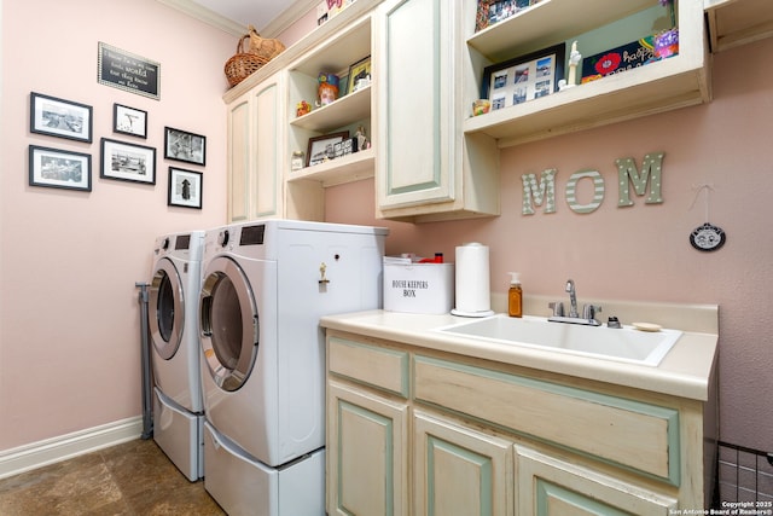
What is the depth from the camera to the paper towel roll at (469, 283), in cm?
157.3
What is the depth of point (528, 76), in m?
1.478
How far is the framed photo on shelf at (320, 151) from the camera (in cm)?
231.3
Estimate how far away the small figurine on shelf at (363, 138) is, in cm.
210.7
